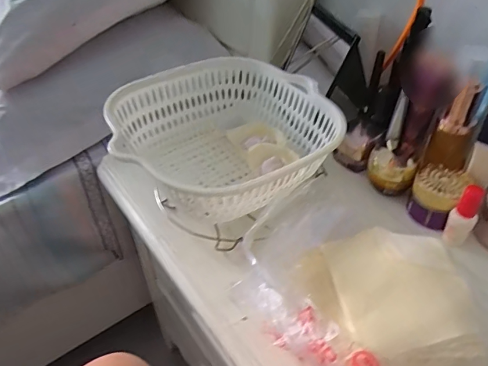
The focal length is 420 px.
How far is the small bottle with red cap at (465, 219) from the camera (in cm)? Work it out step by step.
Edge pixels: (481, 186), (446, 245)
True size ~ 6.5 cm
Apparent size = sqrt((481 - 446)**2 + (245 - 186)**2) = 69 px
Depth = focal length * true size / apparent size = 420 * 6.5 / 69 = 39.6 cm
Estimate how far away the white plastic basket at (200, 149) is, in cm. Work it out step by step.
Edge pixels: (106, 122), (346, 122)
True size ~ 25.7 cm
Apparent size = 346 - 106 = 240 px
Depth = focal length * true size / apparent size = 420 * 25.7 / 240 = 45.0 cm
